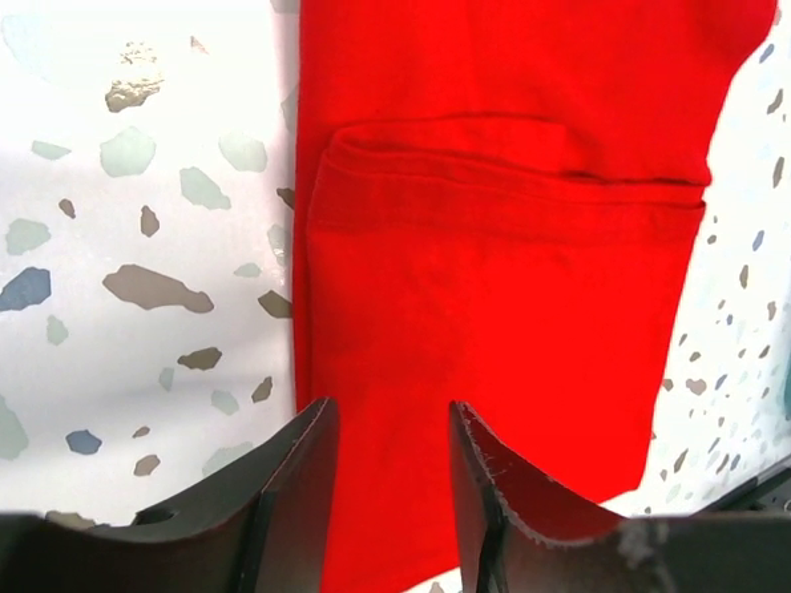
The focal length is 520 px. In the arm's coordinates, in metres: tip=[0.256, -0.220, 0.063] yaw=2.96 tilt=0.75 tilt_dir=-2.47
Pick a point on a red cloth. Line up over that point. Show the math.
Red cloth: pixel (501, 169)
Where the gripper would land: (327, 357)
Error right in the image ≈ 0.071 m
Error up in the image ≈ 0.065 m
Image right, in the arm's axes = (cos(yaw), sin(yaw)) = (cos(2.96), sin(2.96)) = (-0.984, 0.181)
Image up, in the arm's axes = (-sin(yaw), cos(yaw)) = (-0.181, -0.984)
Move = error right × image right + error up × image up = 0.071 × (-0.984, 0.181) + 0.065 × (-0.181, -0.984) = (-0.082, -0.051) m
New position = tip + move = (0.256, -0.220) + (-0.082, -0.051) = (0.174, -0.271) m
Distance to move = √((-0.082)² + (-0.051)²) = 0.097 m
Lined up already (within 0.02 m)? 0.097 ≥ 0.02, so no
